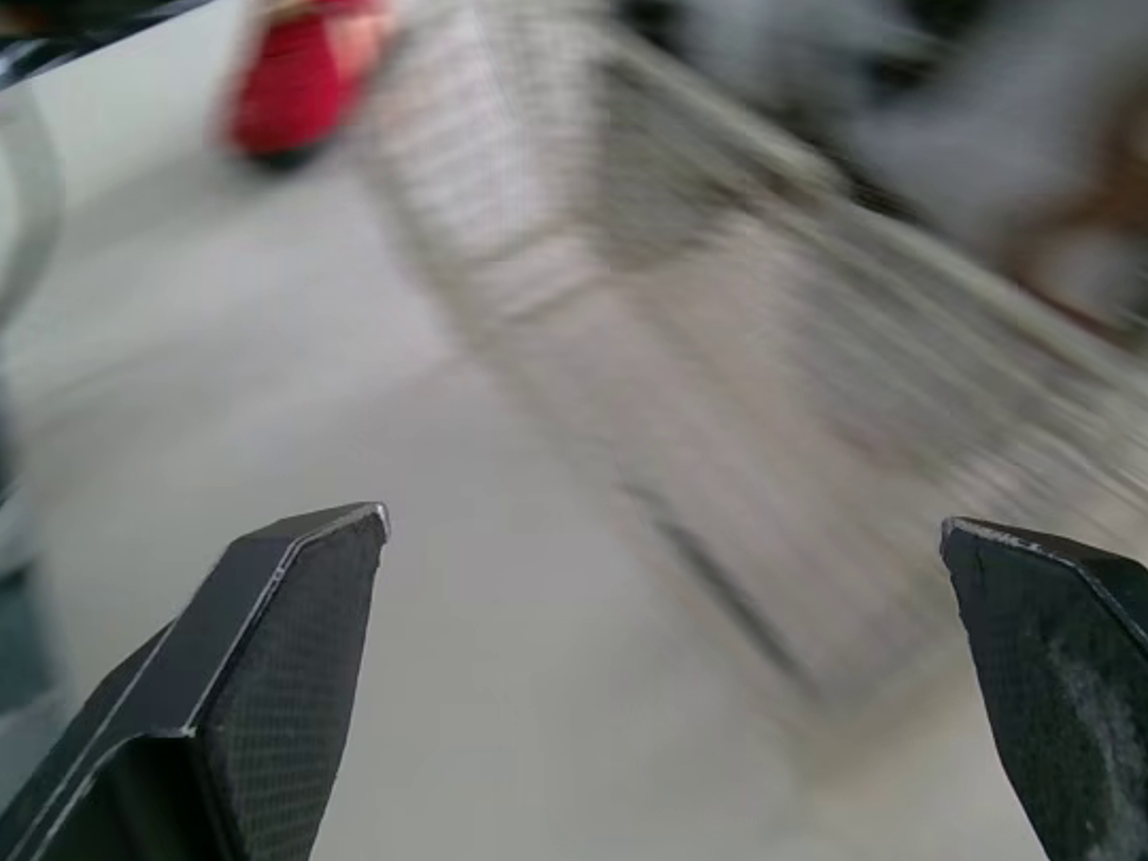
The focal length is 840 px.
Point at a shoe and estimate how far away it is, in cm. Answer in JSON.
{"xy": [324, 37], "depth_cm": 47.2}
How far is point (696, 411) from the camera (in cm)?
33.8
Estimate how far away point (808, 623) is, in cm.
27.9
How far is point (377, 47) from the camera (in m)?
0.507
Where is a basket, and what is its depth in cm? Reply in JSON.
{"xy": [660, 345], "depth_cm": 36.1}
